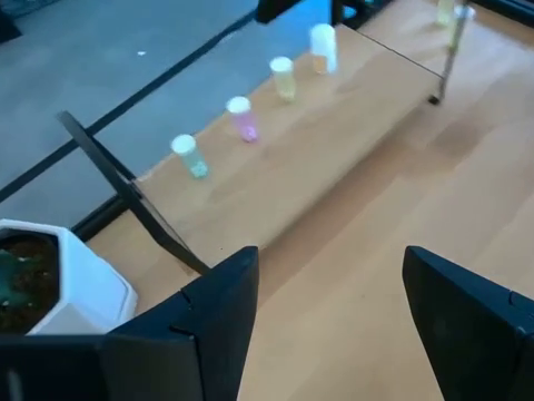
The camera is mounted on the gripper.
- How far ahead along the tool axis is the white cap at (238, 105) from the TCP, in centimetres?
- Approx. 35.7 cm
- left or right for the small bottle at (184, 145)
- Left
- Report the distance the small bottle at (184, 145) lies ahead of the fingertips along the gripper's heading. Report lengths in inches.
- Approx. 12.7 in
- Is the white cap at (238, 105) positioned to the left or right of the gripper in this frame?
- Left
